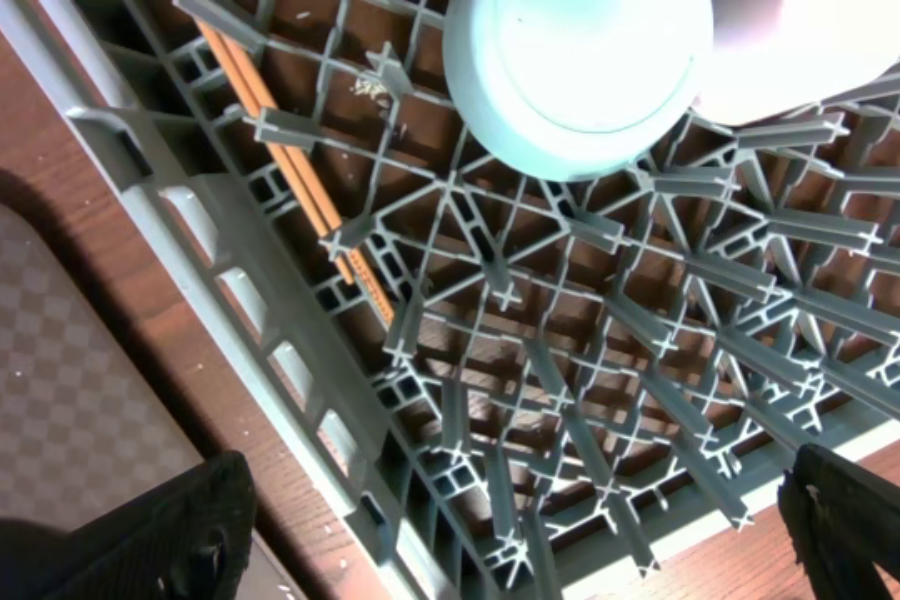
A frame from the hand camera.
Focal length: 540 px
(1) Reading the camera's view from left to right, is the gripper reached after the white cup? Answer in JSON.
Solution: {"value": "no"}
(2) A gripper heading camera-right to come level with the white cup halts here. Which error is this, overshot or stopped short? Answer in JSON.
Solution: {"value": "stopped short"}
